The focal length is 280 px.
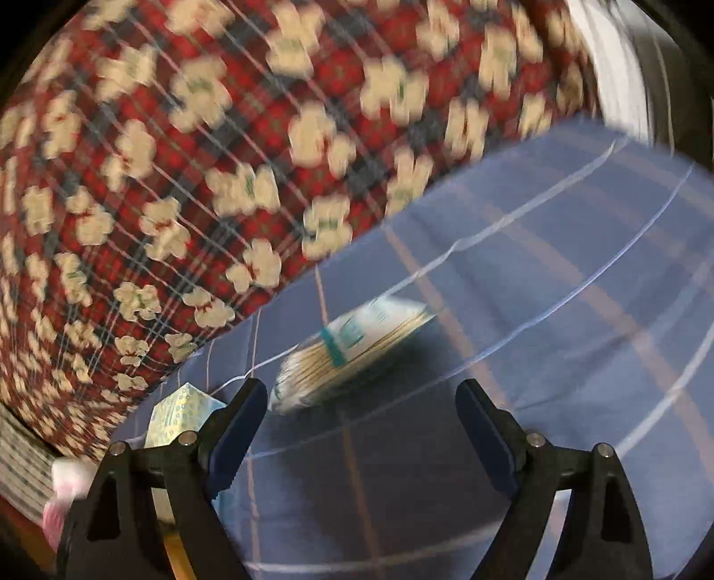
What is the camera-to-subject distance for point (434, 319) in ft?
0.600

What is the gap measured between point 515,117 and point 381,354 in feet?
1.093

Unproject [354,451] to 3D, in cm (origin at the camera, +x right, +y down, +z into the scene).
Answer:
(-0.4, 8.8, 15.2)

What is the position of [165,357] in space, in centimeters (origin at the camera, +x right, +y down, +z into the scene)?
(-30.1, 7.8, 34.2)

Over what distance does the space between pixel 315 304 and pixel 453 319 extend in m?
0.143

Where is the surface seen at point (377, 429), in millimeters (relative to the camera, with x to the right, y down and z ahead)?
(11, 73, 154)

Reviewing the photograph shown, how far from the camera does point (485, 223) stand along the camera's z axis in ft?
0.694

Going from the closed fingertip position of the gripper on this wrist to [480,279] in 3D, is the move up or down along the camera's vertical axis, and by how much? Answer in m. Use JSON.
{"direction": "up", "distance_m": 0.056}

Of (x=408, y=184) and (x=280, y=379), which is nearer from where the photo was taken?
(x=280, y=379)

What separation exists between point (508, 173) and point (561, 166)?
0.063 meters

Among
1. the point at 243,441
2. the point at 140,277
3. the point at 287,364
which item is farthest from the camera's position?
the point at 140,277

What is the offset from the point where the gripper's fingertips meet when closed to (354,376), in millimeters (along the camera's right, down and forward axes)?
(-4, 4, 29)

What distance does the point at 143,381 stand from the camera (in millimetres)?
356

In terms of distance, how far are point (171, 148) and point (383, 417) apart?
0.299 meters

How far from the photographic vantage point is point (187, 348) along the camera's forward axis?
1.141ft

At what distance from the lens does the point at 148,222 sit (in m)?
0.221

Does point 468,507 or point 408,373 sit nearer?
point 468,507

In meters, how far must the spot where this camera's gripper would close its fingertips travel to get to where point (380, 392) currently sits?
0.046

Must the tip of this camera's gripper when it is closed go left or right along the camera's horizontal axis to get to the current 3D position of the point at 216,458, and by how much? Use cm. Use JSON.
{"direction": "left", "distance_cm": 4.4}

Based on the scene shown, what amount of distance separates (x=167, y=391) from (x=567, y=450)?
0.485 meters

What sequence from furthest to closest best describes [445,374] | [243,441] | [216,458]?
[445,374] > [243,441] > [216,458]

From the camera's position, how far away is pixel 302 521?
13.2cm

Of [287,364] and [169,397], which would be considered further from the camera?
[169,397]

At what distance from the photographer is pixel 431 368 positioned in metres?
0.161

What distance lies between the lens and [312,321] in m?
0.255

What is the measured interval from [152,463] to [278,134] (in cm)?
27.4

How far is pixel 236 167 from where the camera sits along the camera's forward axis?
8.97 inches
